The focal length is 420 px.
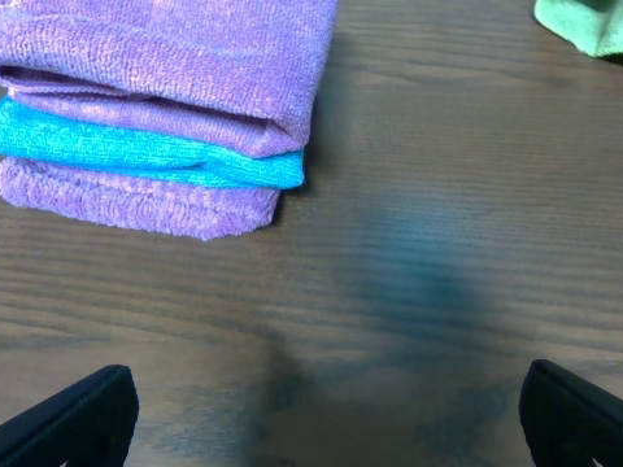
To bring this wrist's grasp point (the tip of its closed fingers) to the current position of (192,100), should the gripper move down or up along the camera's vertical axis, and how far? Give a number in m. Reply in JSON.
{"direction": "up", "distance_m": 0.085}

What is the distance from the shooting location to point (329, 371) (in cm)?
18.4

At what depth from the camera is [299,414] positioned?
0.577 feet

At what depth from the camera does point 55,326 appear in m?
0.201

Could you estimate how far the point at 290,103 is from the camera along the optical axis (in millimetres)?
170

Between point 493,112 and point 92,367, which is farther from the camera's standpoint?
point 493,112

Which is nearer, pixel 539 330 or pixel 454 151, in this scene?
pixel 539 330

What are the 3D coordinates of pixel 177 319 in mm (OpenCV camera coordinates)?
(-63, 41, 200)

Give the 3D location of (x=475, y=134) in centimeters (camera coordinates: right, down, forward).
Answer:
(10.0, -6.0, 25.3)

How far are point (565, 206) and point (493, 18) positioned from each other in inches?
6.90

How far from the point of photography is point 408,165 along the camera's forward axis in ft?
0.795

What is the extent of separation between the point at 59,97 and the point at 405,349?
0.194 meters

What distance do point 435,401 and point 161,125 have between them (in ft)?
0.557

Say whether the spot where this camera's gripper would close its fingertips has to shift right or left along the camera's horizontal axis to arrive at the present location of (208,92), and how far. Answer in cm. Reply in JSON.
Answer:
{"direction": "left", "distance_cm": 4.1}

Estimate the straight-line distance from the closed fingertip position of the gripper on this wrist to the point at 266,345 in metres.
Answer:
0.100

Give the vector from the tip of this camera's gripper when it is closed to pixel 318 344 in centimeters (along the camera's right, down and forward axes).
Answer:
(0.2, 1.6, 9.6)

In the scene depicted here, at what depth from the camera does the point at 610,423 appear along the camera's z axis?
63 mm

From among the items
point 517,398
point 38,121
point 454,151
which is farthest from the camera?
point 454,151

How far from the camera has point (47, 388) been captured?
0.611 feet

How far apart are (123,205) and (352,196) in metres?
0.120

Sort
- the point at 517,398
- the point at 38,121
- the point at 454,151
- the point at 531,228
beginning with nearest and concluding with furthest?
the point at 517,398
the point at 38,121
the point at 531,228
the point at 454,151

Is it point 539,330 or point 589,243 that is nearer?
point 539,330

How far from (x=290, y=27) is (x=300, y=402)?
0.162 meters

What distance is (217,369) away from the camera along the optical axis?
0.615 feet

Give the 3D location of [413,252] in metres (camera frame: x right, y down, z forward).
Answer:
(0.052, 0.010, 0.213)

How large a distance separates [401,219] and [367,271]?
36 millimetres

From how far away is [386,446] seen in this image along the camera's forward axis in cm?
16.8
